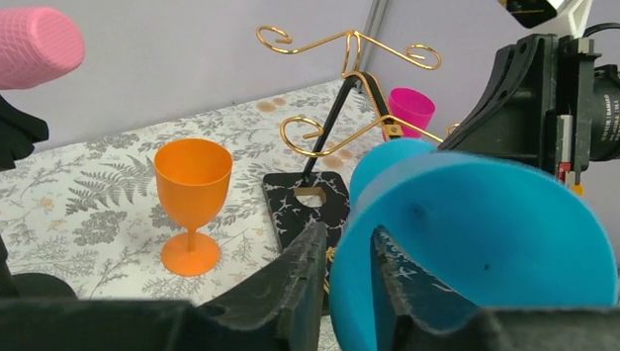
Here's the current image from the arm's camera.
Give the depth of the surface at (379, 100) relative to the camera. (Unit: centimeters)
49.0 centimeters
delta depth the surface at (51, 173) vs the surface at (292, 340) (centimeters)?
58.6 centimeters
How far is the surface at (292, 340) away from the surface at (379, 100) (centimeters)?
44.3 centimeters
